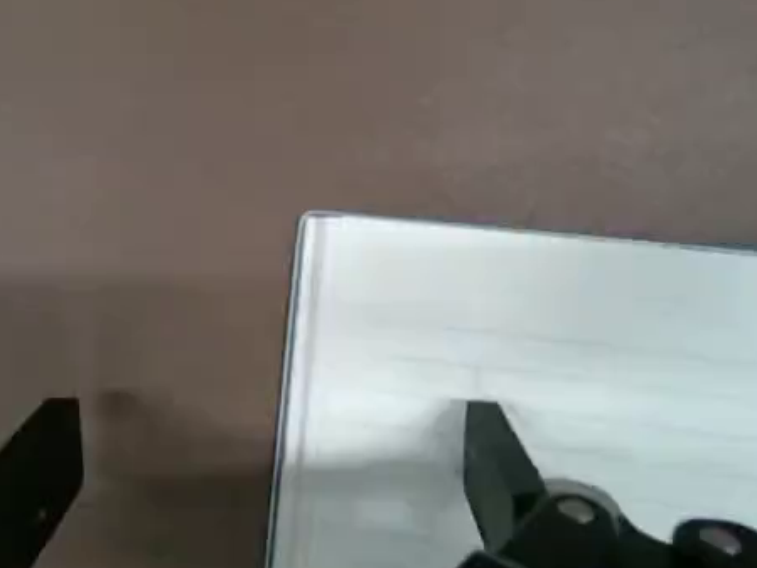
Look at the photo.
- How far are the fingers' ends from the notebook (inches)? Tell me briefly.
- From the fingertips, the distance to the notebook comes to 3.5 in.
